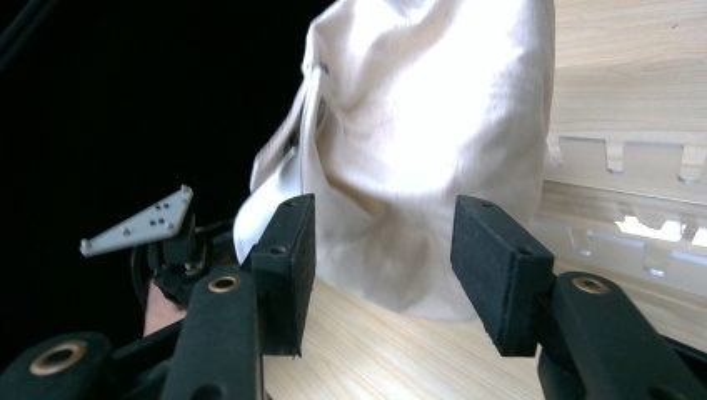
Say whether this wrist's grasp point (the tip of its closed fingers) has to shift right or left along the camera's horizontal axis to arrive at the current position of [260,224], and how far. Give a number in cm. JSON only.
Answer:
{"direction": "left", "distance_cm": 4.6}

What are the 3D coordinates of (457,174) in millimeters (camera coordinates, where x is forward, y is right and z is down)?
(132, 38, -9)

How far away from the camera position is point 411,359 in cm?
31.4

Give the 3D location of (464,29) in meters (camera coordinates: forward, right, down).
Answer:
(0.153, 0.047, -0.072)

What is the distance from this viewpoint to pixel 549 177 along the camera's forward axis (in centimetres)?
30.6

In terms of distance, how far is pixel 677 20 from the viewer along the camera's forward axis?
307 mm

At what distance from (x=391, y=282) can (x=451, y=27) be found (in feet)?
0.388

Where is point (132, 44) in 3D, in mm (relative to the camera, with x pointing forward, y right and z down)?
(992, -608, -429)

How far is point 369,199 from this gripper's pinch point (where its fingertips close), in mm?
36

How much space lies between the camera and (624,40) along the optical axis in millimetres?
328

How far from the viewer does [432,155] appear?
0.460ft

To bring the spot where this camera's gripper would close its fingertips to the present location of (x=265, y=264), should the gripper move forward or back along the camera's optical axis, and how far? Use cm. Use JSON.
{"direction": "back", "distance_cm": 4.2}

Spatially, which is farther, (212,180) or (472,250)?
(212,180)

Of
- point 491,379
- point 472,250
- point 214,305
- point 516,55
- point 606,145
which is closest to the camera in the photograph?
point 214,305

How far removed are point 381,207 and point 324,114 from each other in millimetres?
46

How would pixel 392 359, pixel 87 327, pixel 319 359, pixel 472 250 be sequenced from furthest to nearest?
pixel 87 327 → pixel 319 359 → pixel 392 359 → pixel 472 250

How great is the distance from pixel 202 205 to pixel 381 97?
1.135m

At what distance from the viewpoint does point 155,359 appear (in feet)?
0.211

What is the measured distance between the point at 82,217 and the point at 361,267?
113.3 cm

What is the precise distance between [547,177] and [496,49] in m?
0.205

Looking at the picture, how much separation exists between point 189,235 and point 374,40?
0.771 ft

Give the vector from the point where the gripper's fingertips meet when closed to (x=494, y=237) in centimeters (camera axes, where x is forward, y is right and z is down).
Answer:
(-3.4, 2.2, 0.2)

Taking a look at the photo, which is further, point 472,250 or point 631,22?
point 631,22

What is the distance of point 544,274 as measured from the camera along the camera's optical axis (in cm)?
7.0

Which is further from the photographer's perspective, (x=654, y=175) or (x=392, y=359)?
(x=392, y=359)

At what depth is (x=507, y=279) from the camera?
0.238 feet

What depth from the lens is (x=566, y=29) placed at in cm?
37.4
